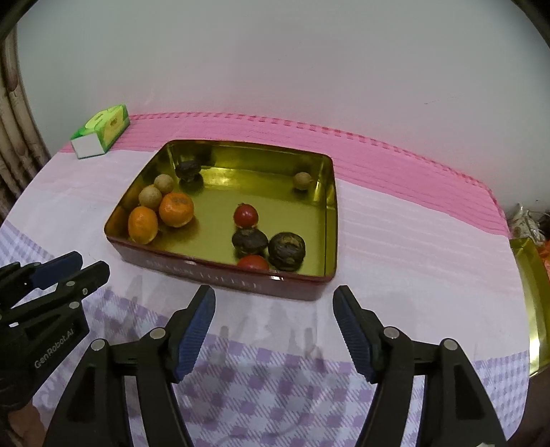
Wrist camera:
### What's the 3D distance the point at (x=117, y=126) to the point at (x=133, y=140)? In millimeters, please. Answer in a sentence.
They're about 75 mm apart.

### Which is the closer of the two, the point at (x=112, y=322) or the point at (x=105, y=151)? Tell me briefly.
the point at (x=112, y=322)

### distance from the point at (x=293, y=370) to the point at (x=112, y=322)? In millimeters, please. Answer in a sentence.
I get 191 mm.

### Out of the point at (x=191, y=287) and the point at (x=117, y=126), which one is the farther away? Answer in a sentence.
The point at (x=117, y=126), it's more distant.

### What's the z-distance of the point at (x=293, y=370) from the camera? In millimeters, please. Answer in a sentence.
The camera is 162 mm from the point at (x=293, y=370).

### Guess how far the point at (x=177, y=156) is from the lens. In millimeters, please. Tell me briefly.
Roughly 300 mm from the viewpoint.

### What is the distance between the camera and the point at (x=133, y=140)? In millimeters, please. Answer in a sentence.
The point at (x=133, y=140) sits about 380 mm away.

